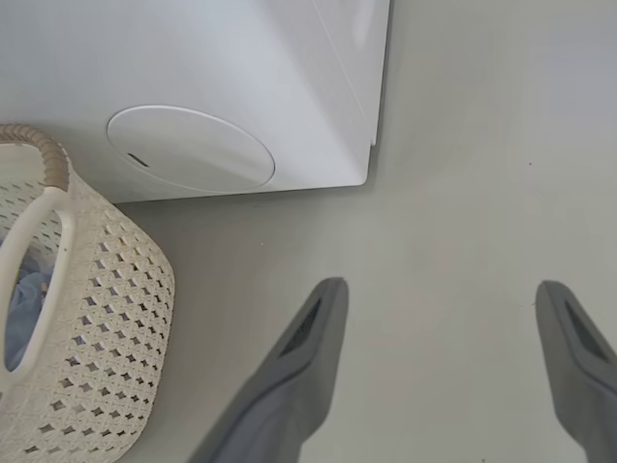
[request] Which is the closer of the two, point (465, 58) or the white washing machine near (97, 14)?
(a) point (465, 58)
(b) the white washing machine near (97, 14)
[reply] b
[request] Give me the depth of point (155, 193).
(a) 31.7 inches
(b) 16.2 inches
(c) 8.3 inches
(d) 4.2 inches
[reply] b
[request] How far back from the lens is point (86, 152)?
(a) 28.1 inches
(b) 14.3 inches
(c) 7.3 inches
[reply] b
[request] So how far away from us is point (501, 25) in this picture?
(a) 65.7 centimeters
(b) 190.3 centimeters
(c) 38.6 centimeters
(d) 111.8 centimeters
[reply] c
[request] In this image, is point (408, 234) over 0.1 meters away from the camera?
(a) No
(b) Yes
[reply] b
